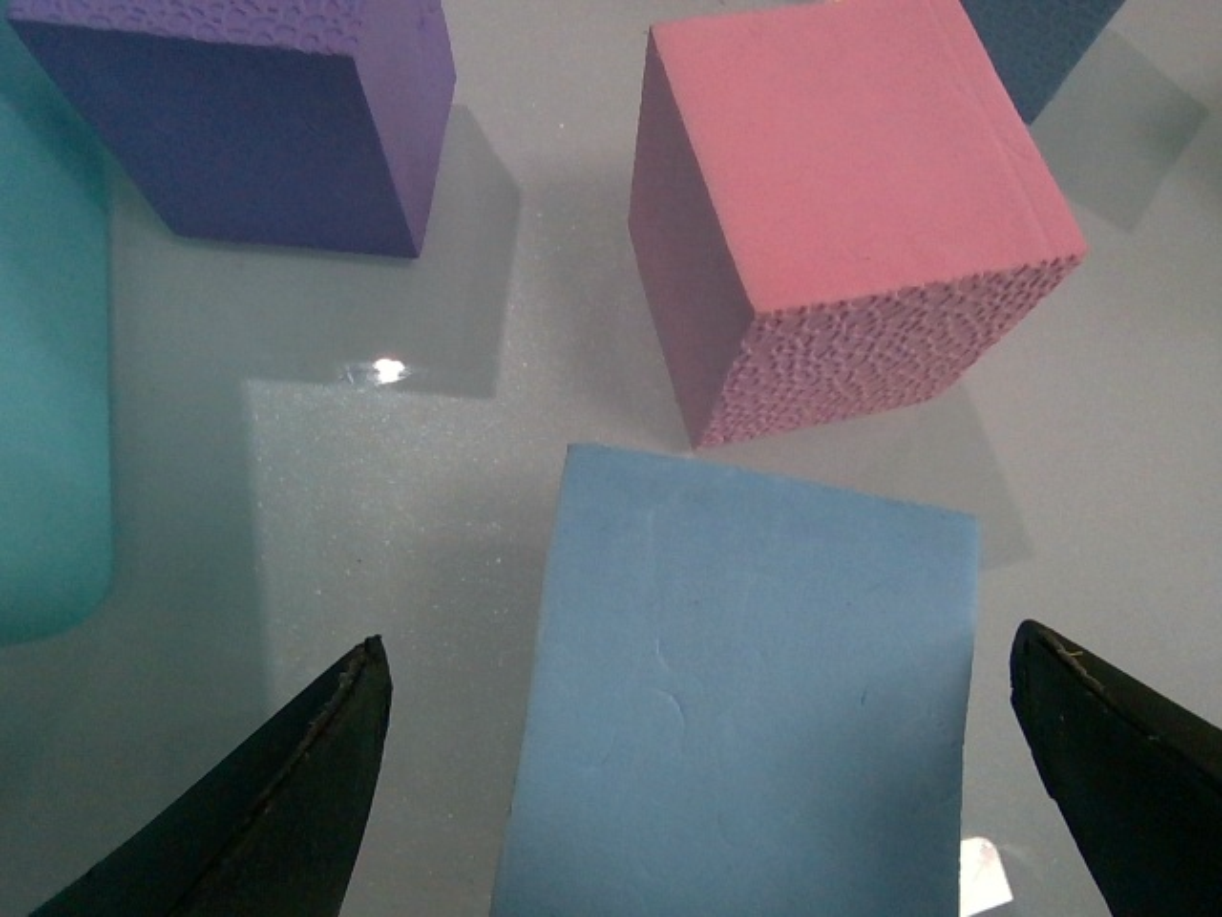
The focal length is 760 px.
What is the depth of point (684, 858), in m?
0.089
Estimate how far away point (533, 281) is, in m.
0.189
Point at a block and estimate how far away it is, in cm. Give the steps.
Position in the image: (736, 690)
Endpoints: (532, 680), (965, 708)
Size in pixels = √((965 - 532)² + (708 - 680)²) = 434 px
Physical size ≈ 5.5 cm
Depth = focal length · physical size / size in pixels = 760 · 5.5 / 434 = 9.6 cm
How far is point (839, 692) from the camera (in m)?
0.096
